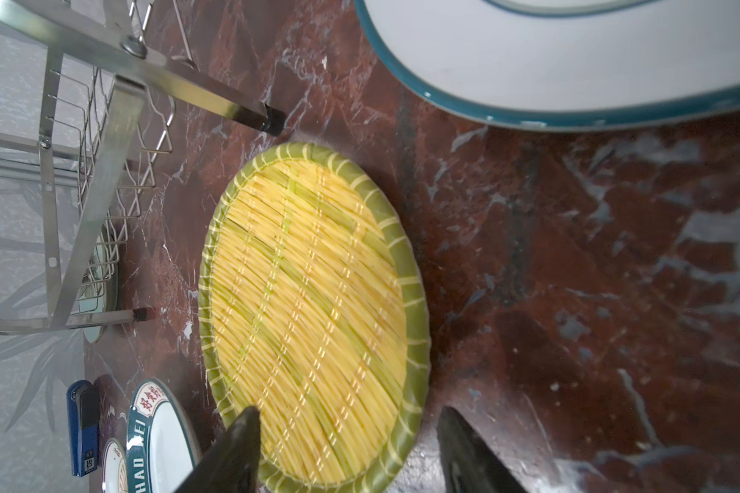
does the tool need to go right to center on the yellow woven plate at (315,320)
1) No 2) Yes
1

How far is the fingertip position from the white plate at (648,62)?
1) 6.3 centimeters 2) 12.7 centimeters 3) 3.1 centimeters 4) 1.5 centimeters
2

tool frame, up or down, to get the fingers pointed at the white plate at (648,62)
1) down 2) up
2

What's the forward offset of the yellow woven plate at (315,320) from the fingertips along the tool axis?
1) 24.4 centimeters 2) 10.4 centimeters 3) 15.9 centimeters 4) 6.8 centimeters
4

